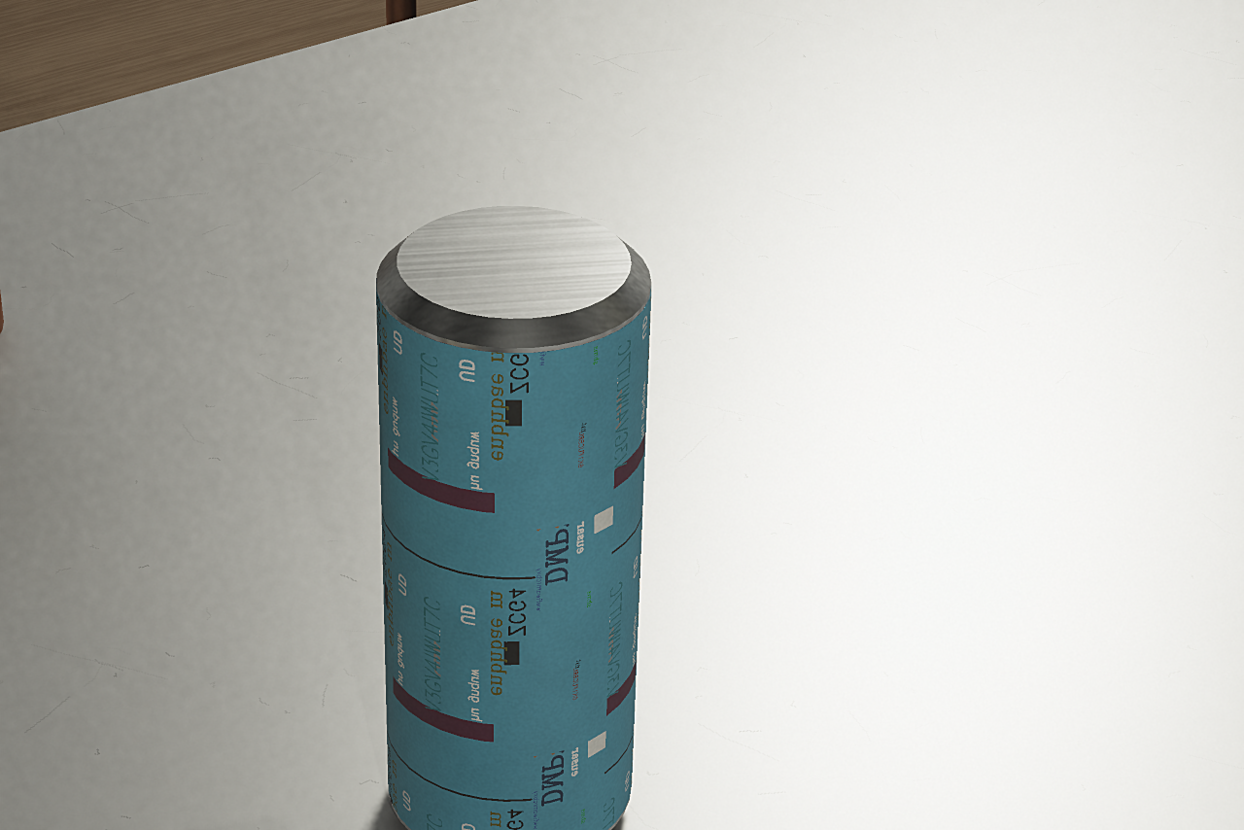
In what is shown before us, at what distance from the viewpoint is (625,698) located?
0.543 meters

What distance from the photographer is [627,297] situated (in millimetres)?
492

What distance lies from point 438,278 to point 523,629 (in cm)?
7.3

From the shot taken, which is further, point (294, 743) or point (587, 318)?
point (294, 743)

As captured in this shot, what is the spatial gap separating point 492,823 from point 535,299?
11.9 cm

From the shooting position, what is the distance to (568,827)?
21.47 inches

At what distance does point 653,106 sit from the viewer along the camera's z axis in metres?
0.872

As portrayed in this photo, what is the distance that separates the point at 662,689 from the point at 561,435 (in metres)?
0.130

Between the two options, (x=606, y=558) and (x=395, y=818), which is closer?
(x=606, y=558)

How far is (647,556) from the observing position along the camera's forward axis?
2.134ft

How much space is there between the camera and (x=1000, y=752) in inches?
23.20

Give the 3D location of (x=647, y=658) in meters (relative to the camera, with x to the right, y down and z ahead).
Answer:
(0.006, 0.057, 0.615)

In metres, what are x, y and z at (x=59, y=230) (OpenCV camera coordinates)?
(-0.169, -0.056, 0.786)

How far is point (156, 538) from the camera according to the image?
651 millimetres

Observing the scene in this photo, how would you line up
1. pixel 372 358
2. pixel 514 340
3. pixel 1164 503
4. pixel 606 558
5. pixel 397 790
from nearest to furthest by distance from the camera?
pixel 514 340
pixel 606 558
pixel 397 790
pixel 1164 503
pixel 372 358

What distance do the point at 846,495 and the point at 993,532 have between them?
40mm

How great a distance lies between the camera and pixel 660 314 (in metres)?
0.753
